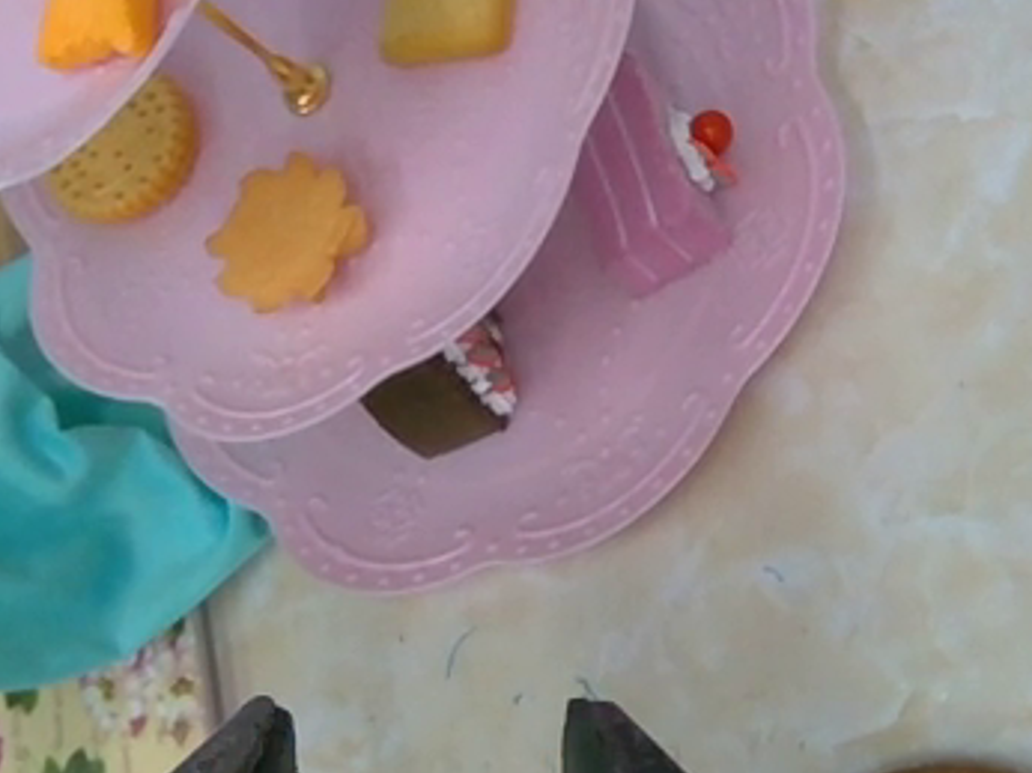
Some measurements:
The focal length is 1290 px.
Is the width of the orange cookie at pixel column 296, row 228 smaller than 1 inch? Return JSON.
Answer:
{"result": false}
Would the orange cookie have to shift to the right or to the left to be centred horizontally in the shot? Return JSON.
Answer:
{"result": "right"}
